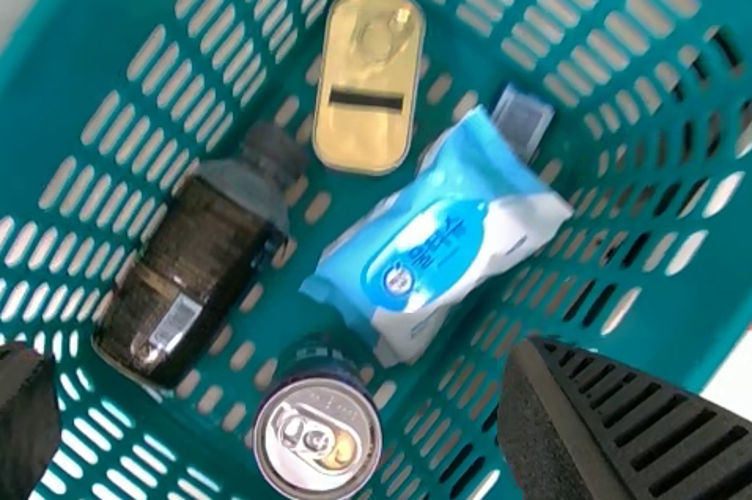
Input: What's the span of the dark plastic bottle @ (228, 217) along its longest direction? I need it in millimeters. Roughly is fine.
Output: That's around 163 millimeters.
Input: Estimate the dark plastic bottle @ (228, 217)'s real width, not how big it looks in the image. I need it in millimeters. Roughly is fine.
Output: Around 59 millimeters, I'd say.
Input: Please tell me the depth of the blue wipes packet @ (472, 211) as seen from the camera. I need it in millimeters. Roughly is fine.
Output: The blue wipes packet @ (472, 211) sits about 333 millimeters away.
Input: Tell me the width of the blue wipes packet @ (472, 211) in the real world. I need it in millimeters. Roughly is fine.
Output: Around 69 millimeters, I'd say.
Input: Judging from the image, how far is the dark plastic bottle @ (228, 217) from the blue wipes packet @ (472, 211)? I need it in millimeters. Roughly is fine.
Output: It's about 133 millimeters.
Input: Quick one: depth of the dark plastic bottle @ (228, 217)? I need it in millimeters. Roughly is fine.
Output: The camera is 337 millimeters from the dark plastic bottle @ (228, 217).
